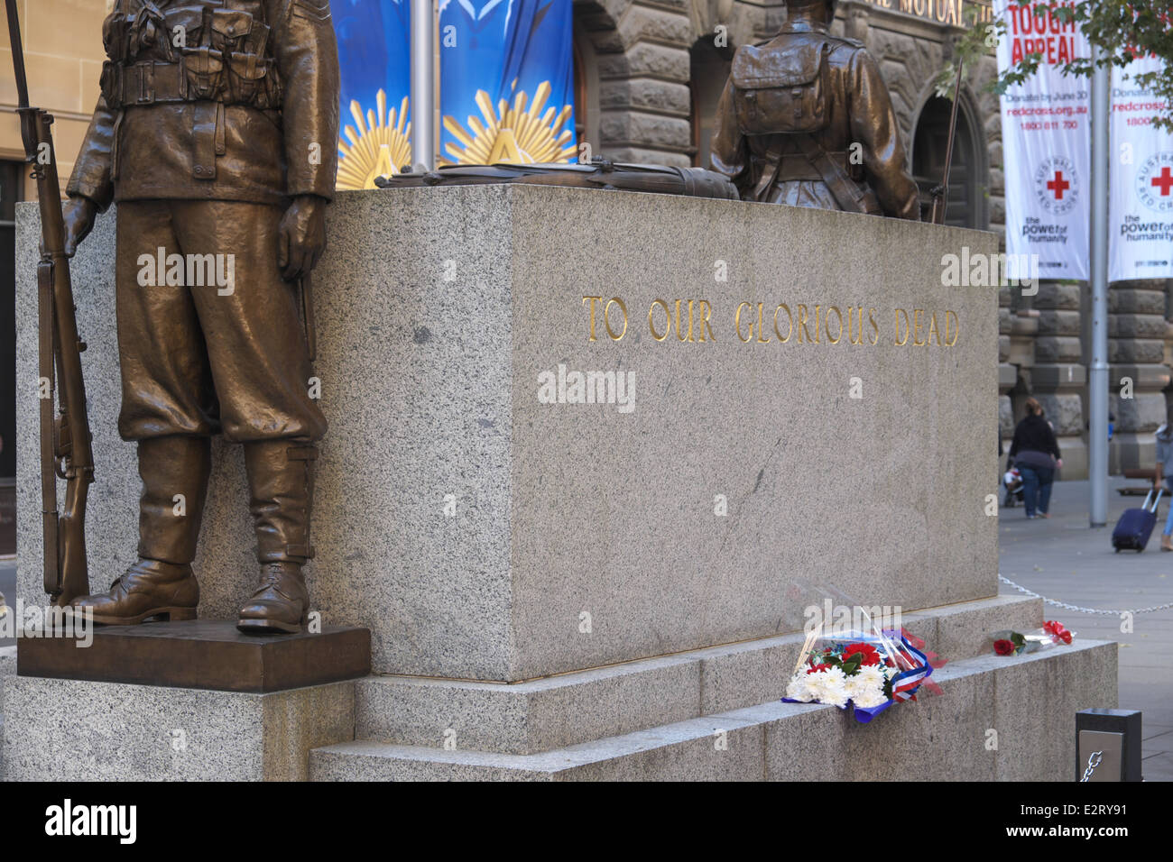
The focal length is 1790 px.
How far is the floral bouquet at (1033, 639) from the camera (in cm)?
770.3
